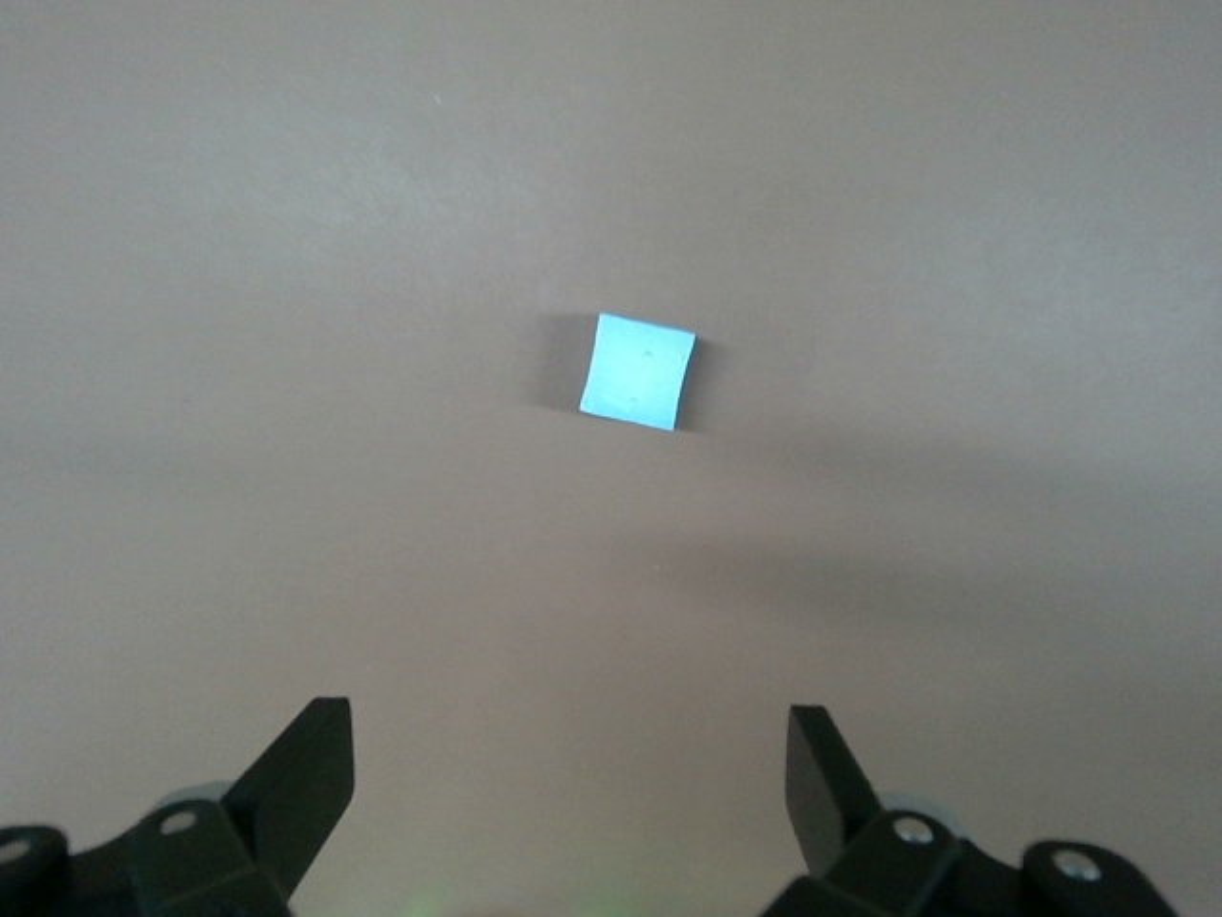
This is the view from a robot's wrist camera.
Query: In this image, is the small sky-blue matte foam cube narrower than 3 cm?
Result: no
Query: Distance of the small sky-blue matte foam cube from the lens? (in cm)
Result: 45.7 cm
